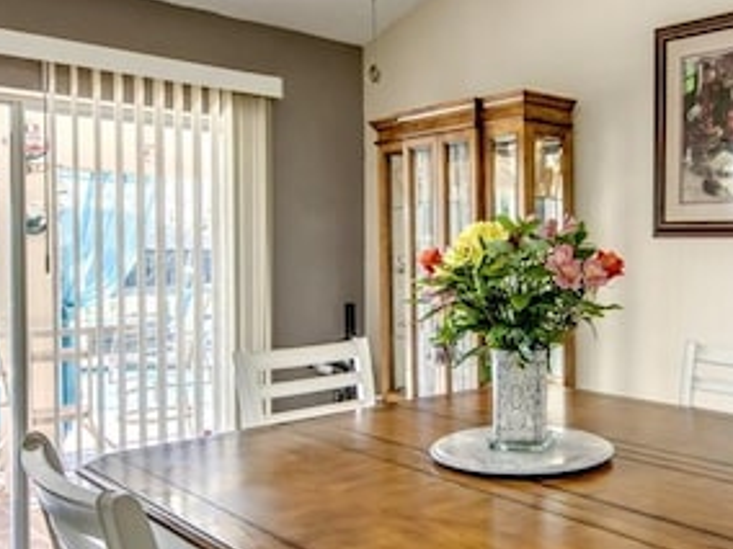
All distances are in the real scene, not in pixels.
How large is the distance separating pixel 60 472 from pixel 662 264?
2.14 m

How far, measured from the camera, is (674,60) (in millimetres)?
2642

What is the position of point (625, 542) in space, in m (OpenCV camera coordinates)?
(0.40, 0.41, 1.16)

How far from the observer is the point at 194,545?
1325 millimetres

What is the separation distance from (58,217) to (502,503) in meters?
2.42

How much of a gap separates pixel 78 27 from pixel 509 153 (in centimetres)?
170

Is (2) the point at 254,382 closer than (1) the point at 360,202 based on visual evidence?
Yes

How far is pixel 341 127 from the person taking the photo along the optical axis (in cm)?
404

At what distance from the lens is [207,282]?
11.9ft

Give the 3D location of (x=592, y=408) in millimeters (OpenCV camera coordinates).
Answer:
(613, 364, 2082)

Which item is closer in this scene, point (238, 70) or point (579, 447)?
point (579, 447)

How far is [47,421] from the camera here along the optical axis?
3341 mm

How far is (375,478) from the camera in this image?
1.58 metres

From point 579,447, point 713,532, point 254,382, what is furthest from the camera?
point 254,382

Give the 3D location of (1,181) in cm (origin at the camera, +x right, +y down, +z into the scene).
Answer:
(-133, -34, 324)

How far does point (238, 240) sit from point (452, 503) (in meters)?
2.47

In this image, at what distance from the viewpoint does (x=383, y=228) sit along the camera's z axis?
3.63 metres

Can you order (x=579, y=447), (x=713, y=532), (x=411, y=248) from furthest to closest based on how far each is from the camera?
(x=411, y=248) → (x=579, y=447) → (x=713, y=532)

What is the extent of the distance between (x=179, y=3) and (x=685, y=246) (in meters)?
2.30

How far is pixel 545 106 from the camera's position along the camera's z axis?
2.95m

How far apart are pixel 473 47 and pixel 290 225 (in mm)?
1188

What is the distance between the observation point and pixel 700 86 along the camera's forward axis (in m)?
2.56

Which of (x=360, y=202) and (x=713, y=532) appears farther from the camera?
(x=360, y=202)
